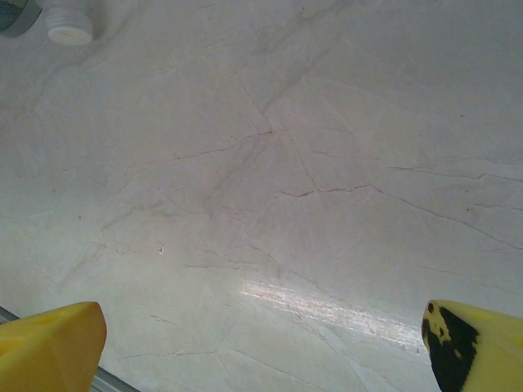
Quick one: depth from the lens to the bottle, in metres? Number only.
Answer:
0.293
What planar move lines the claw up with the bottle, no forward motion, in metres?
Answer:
0.177 left and 0.088 up
